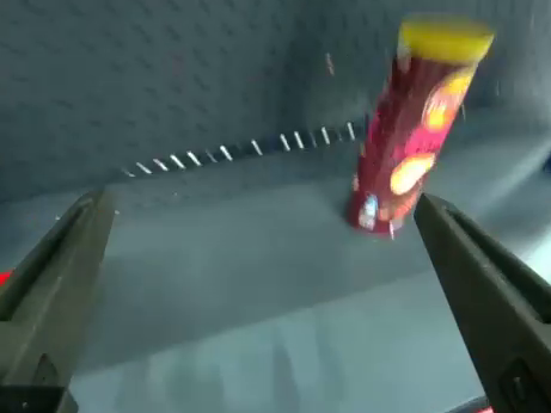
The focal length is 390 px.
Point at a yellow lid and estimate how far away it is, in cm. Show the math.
Position in the image: (452, 41)
Edges: (399, 34), (489, 45)
Size in the image = √((489 − 399)² + (45 − 34)²) = 91 px
Actual size ≈ 6.6 cm
Depth = focal length × actual size ÷ size in the image = 390 × 6.6 ÷ 91 = 28.3 cm
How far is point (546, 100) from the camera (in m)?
0.601
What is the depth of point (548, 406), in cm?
7.2
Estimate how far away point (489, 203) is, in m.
0.477
